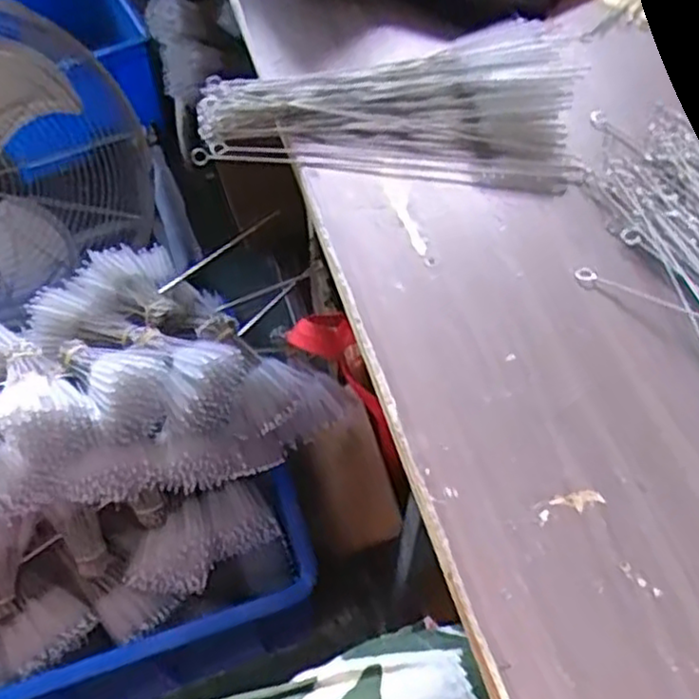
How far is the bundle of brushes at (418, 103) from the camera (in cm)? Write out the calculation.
Endpoints: (207, 84), (568, 108)
Real size ≈ 23.4 cm
Apparent size = √((568 - 207)² + (108 - 84)²) = 362 px
Focal length ≈ 720 px
Depth = focal length · real size / apparent size = 720 · 23.4 / 362 = 46.5 cm
